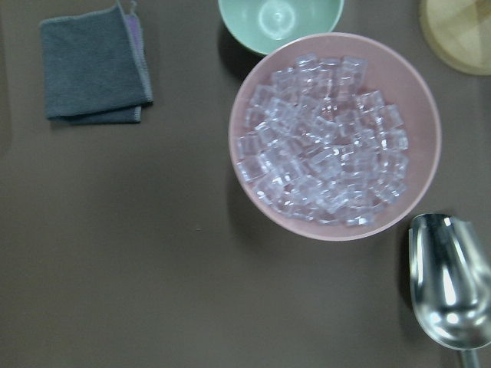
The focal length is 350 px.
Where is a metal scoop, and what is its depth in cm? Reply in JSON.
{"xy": [449, 267], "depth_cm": 39.7}
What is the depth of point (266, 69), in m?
0.337
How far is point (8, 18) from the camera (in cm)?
43.9
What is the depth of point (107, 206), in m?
0.434
